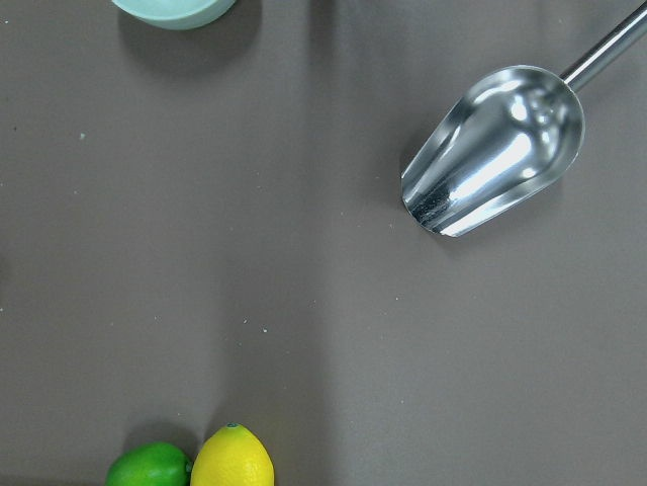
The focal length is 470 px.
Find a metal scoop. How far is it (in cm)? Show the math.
Pixel: (511, 136)
Endpoints: (504, 67), (564, 170)
Apparent size = sqrt((564 - 504)^2 + (170 - 67)^2) = 119 px
Physical size ≈ 9.2 cm
Depth = focal length * physical size / apparent size = 470 * 9.2 / 119 = 36.3 cm
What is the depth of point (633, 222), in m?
0.382
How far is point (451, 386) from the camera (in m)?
0.391
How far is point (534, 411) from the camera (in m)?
0.384
